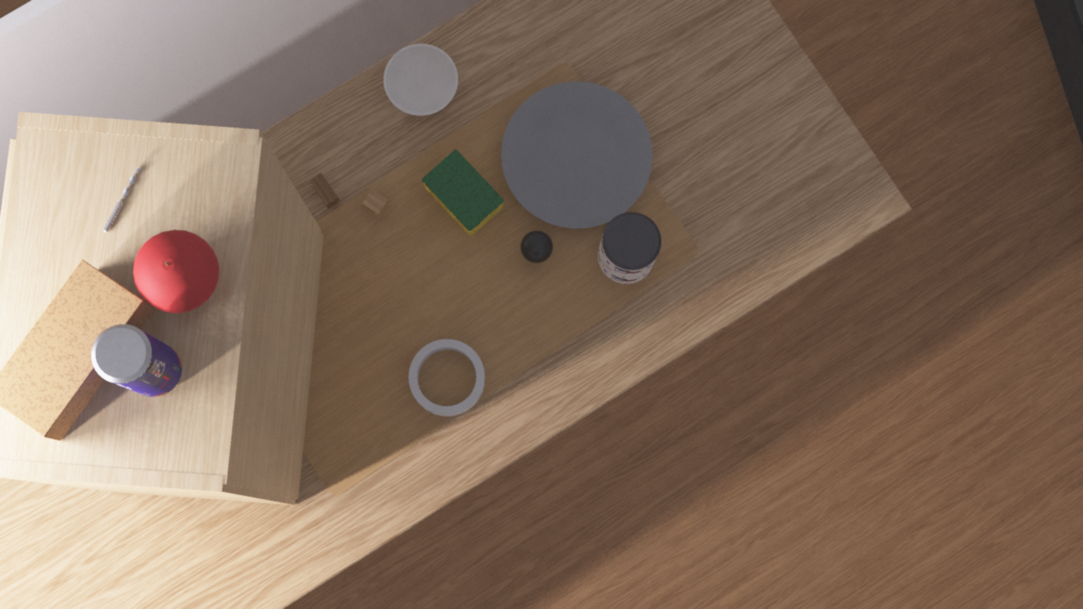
Ranking the sponge @ (462, 192) and the point at (33, 446) by distance from the camera, which comes out farther?
The sponge @ (462, 192)
Camera distance of the can @ (629, 247)?
1.91 m
I need to know which is nearer the camera, the bowl @ (421, 79) or the point at (15, 315).
The point at (15, 315)
Tell me by how much the point at (827, 406) is farther from the camera than the plate @ (576, 154).
0.74 m
The point at (517, 189) — depth?
2.02 m
I need to know which is nearer the camera, the point at (705, 329) or the point at (975, 317).
The point at (705, 329)
